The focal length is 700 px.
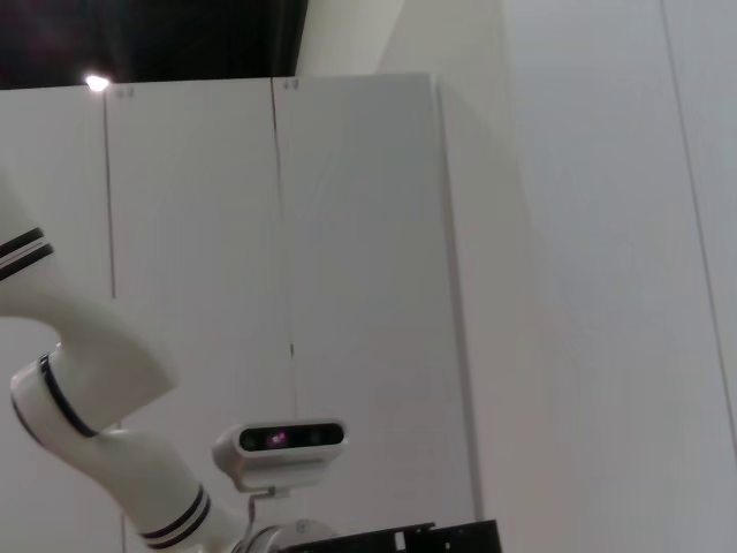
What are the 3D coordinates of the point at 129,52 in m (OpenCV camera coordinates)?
(-1.567, -1.446, 4.473)

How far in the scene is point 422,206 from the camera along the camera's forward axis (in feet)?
5.308

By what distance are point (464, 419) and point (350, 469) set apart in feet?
0.903

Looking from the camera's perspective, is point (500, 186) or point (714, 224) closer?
point (714, 224)

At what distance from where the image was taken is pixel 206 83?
161.5 centimetres

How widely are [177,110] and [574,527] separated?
3.925 feet

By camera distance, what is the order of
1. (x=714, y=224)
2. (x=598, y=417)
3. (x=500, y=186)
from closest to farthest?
(x=714, y=224) → (x=598, y=417) → (x=500, y=186)

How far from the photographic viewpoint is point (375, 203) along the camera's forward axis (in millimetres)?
1613

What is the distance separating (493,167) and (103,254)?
2.854ft

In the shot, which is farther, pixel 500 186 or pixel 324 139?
pixel 324 139

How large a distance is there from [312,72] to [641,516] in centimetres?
285.0

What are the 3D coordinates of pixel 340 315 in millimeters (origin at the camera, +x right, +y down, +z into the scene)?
(-81, 80, 1576)

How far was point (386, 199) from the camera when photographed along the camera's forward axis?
1616 millimetres

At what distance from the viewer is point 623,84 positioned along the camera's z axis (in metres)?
0.875

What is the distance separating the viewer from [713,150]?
73.4cm

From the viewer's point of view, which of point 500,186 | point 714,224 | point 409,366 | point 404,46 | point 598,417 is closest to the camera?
point 714,224

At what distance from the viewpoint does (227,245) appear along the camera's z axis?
1.576 m

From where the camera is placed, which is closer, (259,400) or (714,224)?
(714,224)

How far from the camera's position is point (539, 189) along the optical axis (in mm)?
1100

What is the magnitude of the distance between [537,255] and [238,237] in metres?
0.733

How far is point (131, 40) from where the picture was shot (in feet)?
14.324

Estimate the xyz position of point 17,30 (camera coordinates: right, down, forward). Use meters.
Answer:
(-2.187, -1.523, 4.291)

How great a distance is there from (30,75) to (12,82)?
19.8 cm
